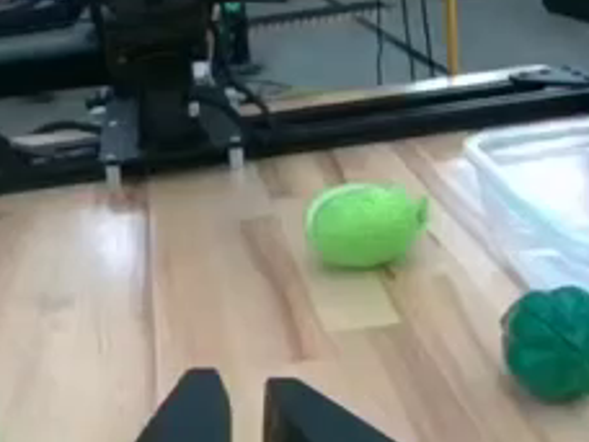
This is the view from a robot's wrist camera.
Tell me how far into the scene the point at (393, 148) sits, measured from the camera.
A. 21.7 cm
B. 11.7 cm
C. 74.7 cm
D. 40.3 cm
C
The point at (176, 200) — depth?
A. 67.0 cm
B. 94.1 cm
A
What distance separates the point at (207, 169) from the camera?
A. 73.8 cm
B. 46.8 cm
A
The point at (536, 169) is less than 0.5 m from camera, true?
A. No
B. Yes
A
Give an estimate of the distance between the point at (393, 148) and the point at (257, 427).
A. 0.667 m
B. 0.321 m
A
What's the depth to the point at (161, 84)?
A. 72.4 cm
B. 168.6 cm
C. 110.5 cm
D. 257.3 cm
A
